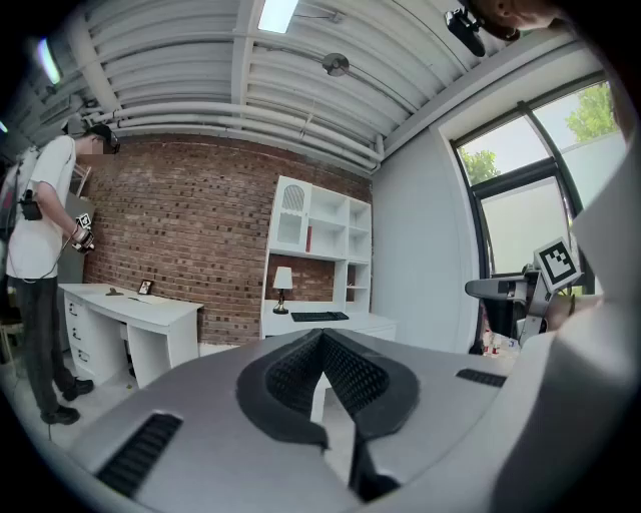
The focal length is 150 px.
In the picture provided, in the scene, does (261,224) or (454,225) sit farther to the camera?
(261,224)

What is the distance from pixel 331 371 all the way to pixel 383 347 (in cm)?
4.4

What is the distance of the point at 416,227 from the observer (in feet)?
4.506

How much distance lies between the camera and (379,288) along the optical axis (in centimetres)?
175.2

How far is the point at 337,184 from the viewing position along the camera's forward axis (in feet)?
5.925

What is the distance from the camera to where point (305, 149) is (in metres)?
1.592

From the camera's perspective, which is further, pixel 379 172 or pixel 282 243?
pixel 379 172

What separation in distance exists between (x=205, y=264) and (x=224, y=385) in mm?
1498

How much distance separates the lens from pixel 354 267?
5.614ft

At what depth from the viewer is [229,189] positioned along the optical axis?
4.269 ft

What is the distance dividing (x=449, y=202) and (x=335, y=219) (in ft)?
3.685

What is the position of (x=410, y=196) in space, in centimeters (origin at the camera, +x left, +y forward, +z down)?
(-97.5, 144.8, -65.0)

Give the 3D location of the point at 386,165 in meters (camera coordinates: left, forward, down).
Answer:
(-0.895, 1.796, -1.241)

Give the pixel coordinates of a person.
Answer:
(40, 292)

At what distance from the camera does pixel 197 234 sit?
1156 mm

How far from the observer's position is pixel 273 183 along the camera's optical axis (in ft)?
4.884

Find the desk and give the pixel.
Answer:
(331, 324)

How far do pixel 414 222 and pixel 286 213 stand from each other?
125.7cm

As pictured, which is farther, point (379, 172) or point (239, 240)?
point (379, 172)
